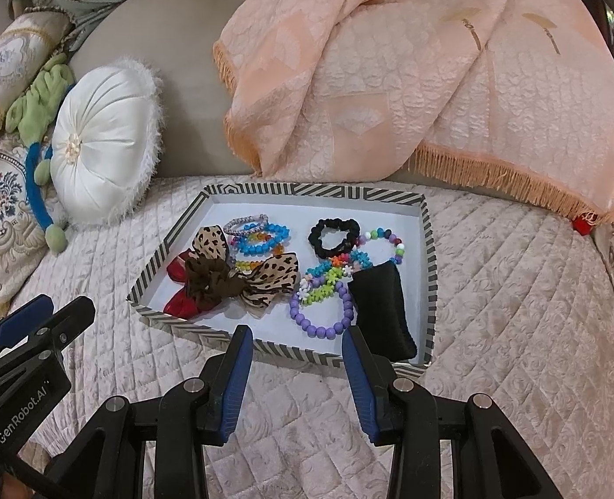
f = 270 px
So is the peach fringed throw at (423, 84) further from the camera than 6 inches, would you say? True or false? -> True.
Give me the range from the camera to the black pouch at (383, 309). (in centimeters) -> 21.7
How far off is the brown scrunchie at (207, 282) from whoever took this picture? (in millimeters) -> 266
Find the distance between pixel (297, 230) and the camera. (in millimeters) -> 355
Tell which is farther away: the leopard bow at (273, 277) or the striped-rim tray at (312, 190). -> striped-rim tray
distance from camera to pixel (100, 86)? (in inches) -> 13.7
